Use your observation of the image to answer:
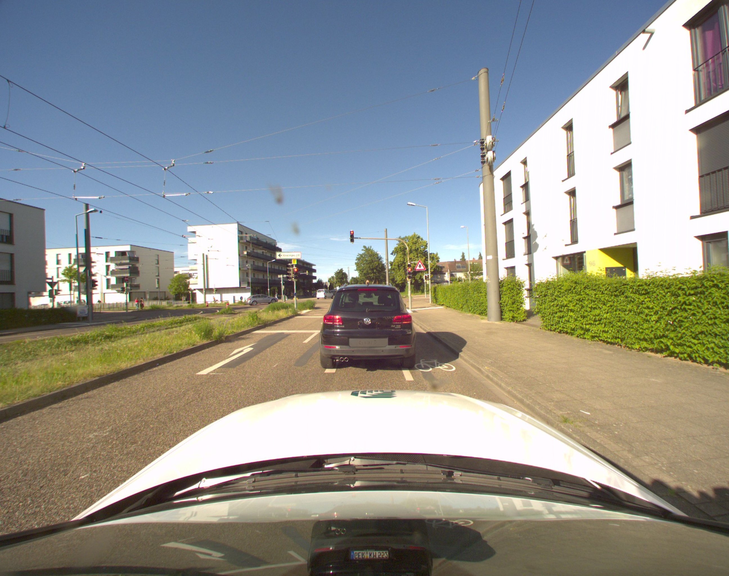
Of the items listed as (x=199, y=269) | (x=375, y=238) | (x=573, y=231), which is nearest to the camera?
(x=573, y=231)

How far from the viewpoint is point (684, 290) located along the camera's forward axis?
451 centimetres

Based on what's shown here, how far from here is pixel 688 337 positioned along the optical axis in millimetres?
4562

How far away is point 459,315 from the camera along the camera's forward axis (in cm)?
1349

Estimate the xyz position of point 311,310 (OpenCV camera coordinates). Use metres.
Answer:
(-4.42, 1.82, 20.69)

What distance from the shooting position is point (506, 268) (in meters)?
17.6

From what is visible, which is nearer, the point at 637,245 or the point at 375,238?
the point at 637,245

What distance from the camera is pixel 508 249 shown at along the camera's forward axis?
56.5 ft

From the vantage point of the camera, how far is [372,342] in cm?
500

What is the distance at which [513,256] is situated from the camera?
16.8 metres

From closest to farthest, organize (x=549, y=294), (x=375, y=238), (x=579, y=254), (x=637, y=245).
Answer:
(x=549, y=294), (x=637, y=245), (x=579, y=254), (x=375, y=238)

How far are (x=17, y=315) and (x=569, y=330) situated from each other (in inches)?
1147

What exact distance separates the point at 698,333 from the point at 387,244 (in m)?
48.3

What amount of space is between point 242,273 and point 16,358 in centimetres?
5455

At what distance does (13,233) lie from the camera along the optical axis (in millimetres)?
20257

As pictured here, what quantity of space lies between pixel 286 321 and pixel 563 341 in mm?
11205

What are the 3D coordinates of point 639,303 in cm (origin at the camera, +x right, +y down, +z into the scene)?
(531, 32, 536)

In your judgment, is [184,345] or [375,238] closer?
[184,345]

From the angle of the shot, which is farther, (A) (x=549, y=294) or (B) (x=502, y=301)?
(B) (x=502, y=301)

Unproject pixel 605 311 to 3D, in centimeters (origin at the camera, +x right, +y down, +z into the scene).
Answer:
(536, 57, 619)

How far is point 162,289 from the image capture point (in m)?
67.6

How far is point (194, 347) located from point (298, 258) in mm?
13156

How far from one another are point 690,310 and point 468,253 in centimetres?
2792
